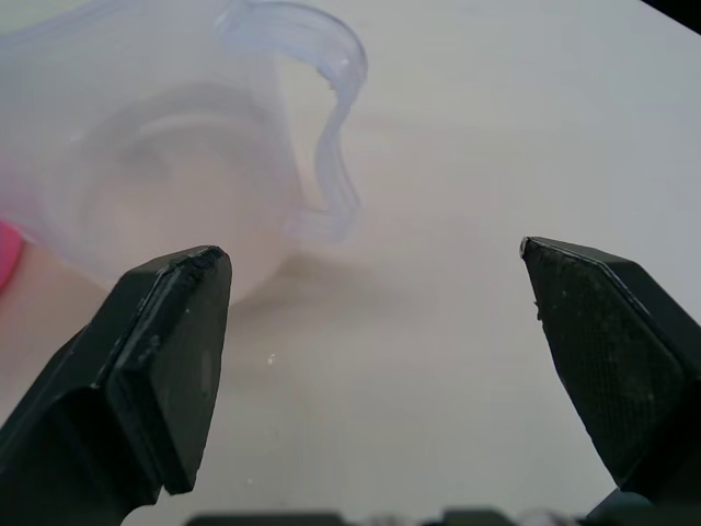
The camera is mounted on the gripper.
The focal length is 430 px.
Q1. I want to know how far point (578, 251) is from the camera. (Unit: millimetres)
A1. The depth is 82 millimetres.

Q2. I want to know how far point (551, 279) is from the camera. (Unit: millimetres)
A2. The depth is 87 millimetres.

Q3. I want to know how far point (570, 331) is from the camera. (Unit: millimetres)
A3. The depth is 79 millimetres.

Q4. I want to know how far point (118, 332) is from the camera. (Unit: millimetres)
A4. The depth is 59 millimetres.

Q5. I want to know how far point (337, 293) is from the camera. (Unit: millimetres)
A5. The depth is 160 millimetres.

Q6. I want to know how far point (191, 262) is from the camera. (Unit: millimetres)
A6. The depth is 78 millimetres.

